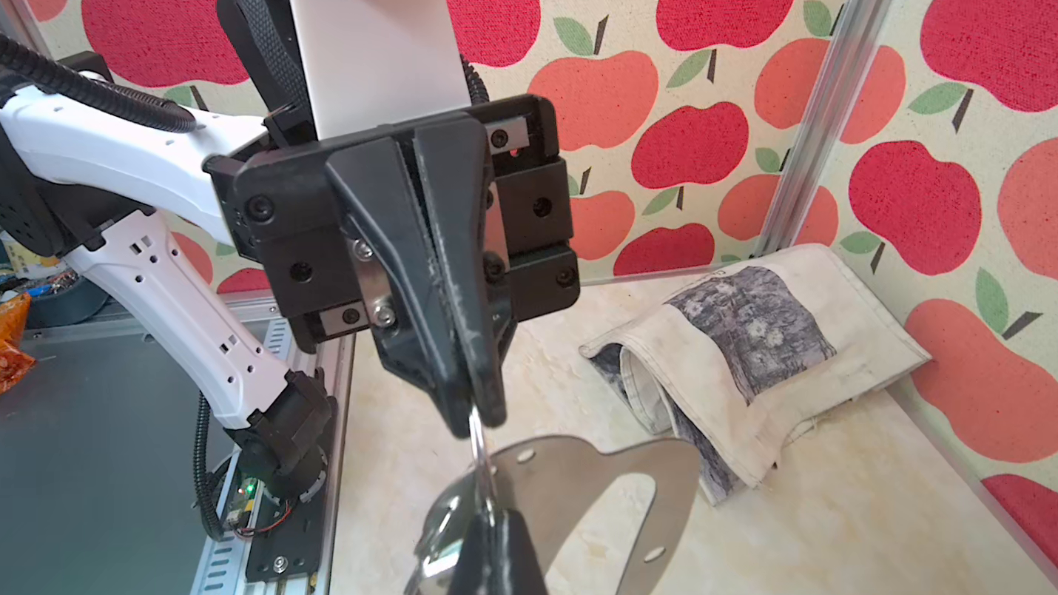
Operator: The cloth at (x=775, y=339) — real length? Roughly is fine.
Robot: 348 mm
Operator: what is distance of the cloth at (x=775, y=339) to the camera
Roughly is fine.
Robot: 626 mm
